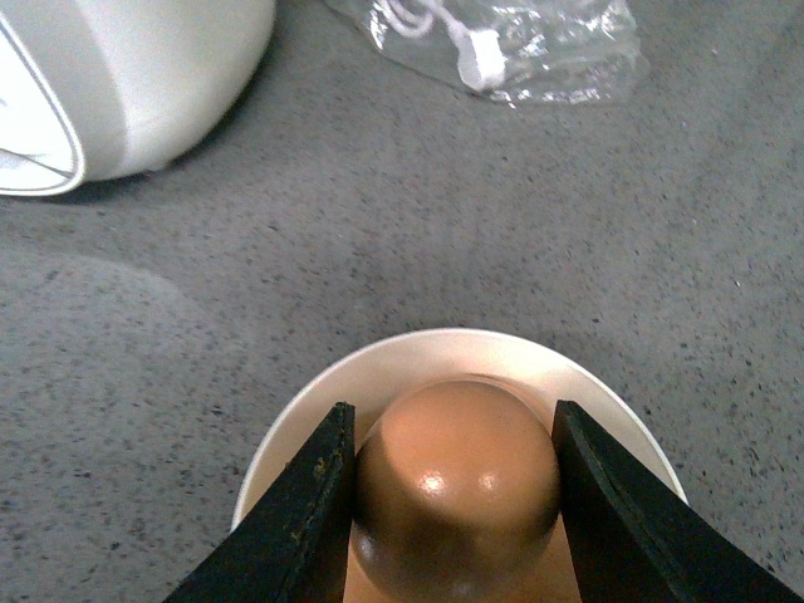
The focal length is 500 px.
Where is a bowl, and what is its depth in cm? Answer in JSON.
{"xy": [390, 367], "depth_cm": 15.5}
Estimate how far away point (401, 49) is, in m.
0.320
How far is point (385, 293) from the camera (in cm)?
22.3
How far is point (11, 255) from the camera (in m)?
0.243
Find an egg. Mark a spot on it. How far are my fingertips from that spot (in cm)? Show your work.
Where the fingertips would meet: pixel (441, 420), depth: about 10.0 cm
Egg: pixel (456, 499), depth: about 8.3 cm
Forward = object depth - fingertip depth = 8.3 - 10.0 = -1.7 cm
Right of the fingertips: about 0.1 cm
Down from the fingertips: about 0.9 cm
Total distance = sqrt(forward^2 + right^2 + down^2) = sqrt((-1.7)^2 + 0.1^2 + 0.9^2) = 1.9 cm
